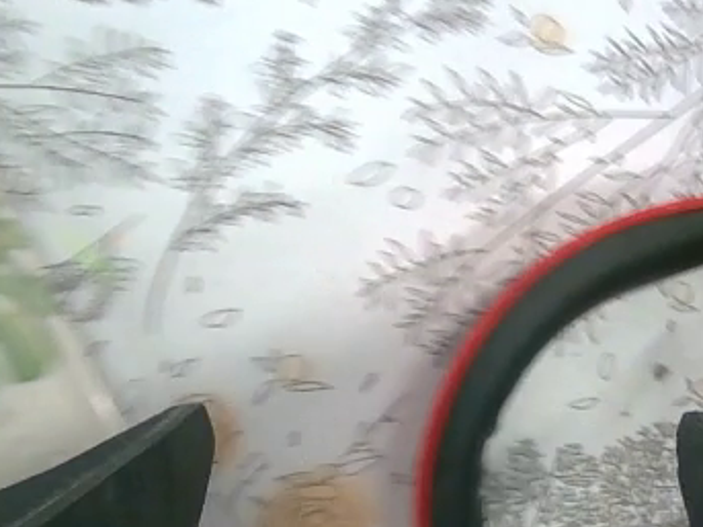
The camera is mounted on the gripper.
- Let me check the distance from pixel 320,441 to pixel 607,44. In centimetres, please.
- I get 14 centimeters.
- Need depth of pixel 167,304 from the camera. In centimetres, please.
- Estimated at 22 centimeters.
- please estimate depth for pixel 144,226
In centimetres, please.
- About 22 centimeters.
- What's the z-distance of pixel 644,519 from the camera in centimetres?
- The camera is 21 centimeters from pixel 644,519.
